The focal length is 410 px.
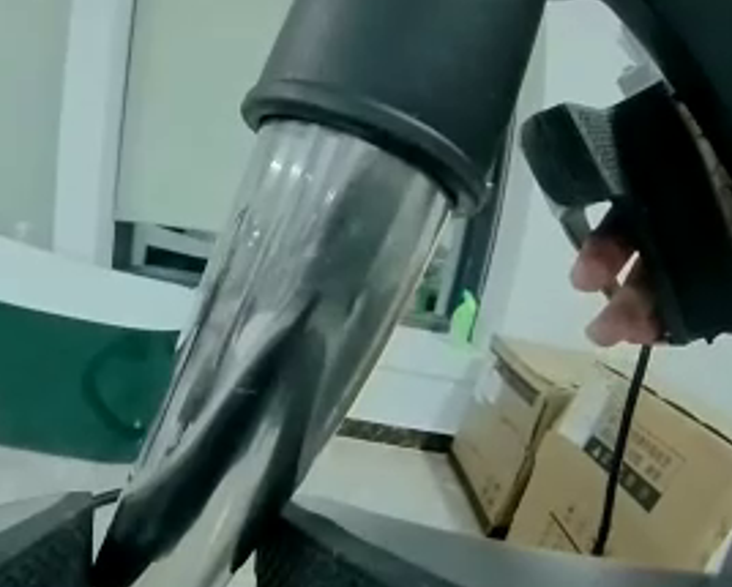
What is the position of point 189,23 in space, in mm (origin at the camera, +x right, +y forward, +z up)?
(-625, 1426, 1139)

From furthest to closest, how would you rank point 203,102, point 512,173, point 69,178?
point 512,173, point 203,102, point 69,178

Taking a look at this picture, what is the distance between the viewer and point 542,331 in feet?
5.848

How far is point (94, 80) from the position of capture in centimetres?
124.8

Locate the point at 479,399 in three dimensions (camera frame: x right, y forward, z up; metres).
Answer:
(0.441, 1.662, -0.395)

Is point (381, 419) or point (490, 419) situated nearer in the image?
point (490, 419)

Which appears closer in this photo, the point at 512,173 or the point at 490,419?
the point at 490,419

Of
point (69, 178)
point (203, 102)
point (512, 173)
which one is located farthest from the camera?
point (512, 173)

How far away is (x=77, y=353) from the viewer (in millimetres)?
900

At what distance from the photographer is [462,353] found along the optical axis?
5.824ft

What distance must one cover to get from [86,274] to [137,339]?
559 millimetres

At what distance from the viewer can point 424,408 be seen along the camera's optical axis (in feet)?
5.838

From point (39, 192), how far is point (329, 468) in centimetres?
169.6

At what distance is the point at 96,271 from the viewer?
1.316 meters

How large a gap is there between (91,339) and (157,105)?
1094 mm

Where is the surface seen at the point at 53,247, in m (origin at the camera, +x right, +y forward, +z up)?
(-1.292, 1.396, 0.211)

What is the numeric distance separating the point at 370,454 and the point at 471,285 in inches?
34.19

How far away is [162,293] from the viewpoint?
135.8 cm

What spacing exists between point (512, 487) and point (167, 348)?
3.746 feet

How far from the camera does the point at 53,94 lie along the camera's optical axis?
4.333ft

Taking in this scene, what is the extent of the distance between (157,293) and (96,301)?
0.227m

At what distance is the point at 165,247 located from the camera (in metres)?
2.098
